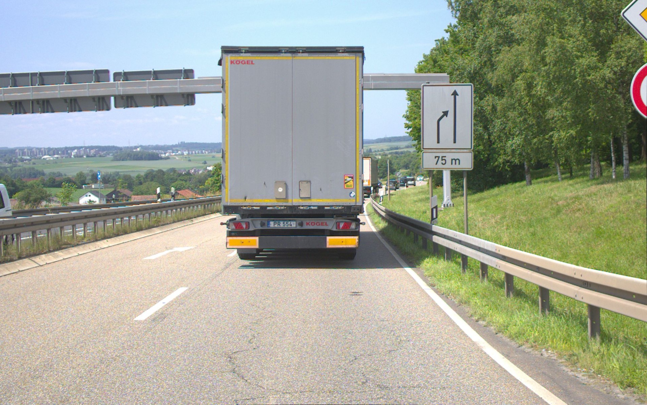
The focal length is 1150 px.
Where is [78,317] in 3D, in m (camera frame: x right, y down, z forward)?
(-2.80, 1.36, 13.30)

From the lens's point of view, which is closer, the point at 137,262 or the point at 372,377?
the point at 372,377

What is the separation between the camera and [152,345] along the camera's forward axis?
11077 millimetres

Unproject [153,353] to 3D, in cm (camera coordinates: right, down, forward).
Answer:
(-151, 139, 1039)

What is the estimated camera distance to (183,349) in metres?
10.7

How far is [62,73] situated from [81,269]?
124 feet

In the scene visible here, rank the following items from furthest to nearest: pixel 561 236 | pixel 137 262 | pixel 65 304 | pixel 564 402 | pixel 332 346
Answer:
1. pixel 561 236
2. pixel 137 262
3. pixel 65 304
4. pixel 332 346
5. pixel 564 402

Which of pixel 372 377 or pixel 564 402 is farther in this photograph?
pixel 372 377

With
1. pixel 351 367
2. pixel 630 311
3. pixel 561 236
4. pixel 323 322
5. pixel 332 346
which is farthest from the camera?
pixel 561 236

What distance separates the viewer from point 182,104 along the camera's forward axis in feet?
185

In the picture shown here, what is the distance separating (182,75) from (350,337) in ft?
151

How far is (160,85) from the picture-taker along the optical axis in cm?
5529

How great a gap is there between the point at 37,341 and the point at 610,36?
3243 cm

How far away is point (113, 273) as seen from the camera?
2007 cm

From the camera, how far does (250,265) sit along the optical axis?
71.9ft

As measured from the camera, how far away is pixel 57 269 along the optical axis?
20925 millimetres

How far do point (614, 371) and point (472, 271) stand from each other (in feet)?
29.7

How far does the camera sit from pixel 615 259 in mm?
21440

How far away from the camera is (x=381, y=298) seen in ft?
51.5

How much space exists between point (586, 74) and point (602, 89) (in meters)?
0.80

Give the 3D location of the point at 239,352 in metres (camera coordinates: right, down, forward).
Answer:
(-0.75, 1.40, 10.58)

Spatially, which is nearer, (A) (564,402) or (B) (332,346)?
(A) (564,402)

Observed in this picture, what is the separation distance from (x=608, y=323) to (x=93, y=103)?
1934 inches
